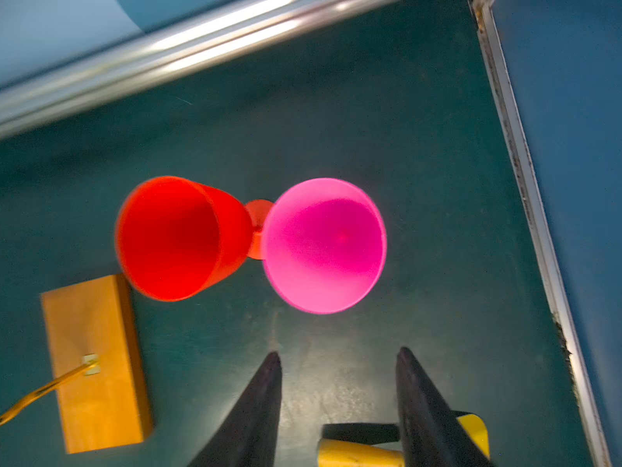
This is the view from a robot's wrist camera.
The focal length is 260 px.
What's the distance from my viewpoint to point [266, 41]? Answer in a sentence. I'd estimate 28.0 cm.
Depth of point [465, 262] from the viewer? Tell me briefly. Depth: 30.2 cm.
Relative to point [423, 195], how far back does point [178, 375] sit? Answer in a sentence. Depth difference is 8.9 cm.
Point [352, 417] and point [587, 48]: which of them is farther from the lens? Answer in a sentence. Point [352, 417] is farther.
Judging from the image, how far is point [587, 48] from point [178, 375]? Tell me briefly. About 58.6 cm, straight-line.
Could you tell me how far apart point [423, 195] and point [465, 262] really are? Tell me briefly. Around 9.1 cm, point to point.
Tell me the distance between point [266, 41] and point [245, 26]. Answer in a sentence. It comes to 2.4 cm.
